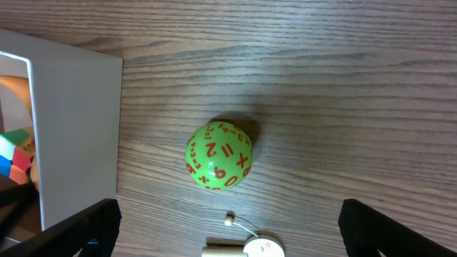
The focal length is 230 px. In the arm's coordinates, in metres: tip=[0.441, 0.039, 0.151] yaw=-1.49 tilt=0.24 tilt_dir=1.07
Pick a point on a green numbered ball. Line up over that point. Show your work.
Green numbered ball: at (219, 143)
Where the gripper would land: (257, 117)
Gap right in the image: about -0.027 m
Gap up in the image: about -0.010 m
Image right, in the arm's axes = (cos(yaw), sin(yaw)) = (cos(-1.49), sin(-1.49)) = (0.081, -0.997)
Image up, in the arm's axes = (-sin(yaw), cos(yaw)) = (0.997, 0.081)
Move = gap right * image right + gap up * image up = -0.027 * (0.081, -0.997) + (-0.010) * (0.997, 0.081) = (-0.012, 0.026) m
New position = tip + move = (0.441, 0.039) + (-0.012, 0.026) = (0.429, 0.065) m
Length of the move = sqrt((-0.012)^2 + 0.026^2) = 0.029 m
Lined up before the move (within 0.02 m)? 0.029 >= 0.02, so no
